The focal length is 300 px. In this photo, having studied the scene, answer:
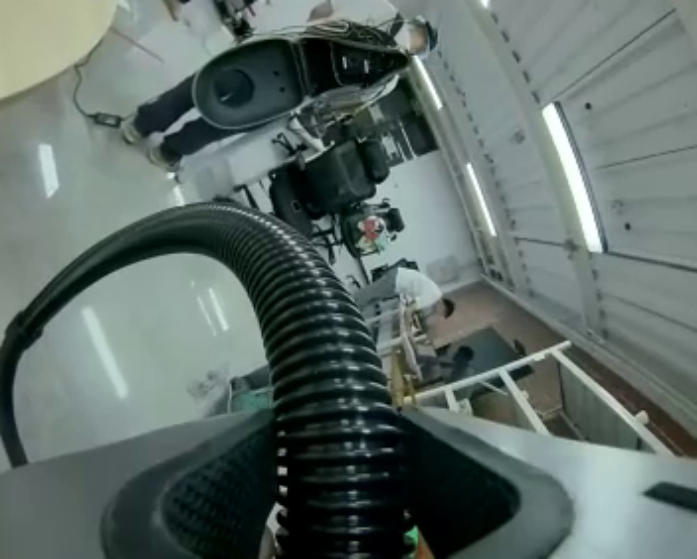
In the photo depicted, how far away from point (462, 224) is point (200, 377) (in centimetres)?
605.6

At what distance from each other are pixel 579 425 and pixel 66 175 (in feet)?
11.032

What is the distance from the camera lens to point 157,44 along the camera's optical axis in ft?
5.200

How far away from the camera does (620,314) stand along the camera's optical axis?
2.464m

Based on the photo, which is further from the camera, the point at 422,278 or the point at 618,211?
the point at 422,278

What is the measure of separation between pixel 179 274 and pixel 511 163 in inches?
170.21

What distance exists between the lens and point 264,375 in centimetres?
144.3

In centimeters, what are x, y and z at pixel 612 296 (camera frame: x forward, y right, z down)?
(253.6, 271.4, 20.3)

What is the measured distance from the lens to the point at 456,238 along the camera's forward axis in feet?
20.626

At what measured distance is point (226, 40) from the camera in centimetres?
300.2

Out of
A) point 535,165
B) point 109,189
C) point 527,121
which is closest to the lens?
point 109,189

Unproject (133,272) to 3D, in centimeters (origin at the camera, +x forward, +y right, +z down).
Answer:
(109.6, -89.5, -2.1)

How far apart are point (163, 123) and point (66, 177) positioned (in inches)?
21.50

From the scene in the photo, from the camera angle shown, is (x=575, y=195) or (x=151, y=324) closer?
(x=151, y=324)

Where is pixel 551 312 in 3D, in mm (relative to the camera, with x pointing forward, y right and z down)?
(3886, 2918, 495)

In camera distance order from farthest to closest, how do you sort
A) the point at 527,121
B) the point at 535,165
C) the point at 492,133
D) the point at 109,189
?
the point at 492,133 → the point at 535,165 → the point at 527,121 → the point at 109,189

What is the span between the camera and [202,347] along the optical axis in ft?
4.505

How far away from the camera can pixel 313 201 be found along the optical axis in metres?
2.292

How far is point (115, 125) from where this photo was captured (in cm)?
113.1

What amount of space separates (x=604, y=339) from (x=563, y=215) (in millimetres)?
1452

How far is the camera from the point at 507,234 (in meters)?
4.739

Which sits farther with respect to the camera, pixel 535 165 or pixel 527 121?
pixel 535 165

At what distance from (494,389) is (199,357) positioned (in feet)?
6.821
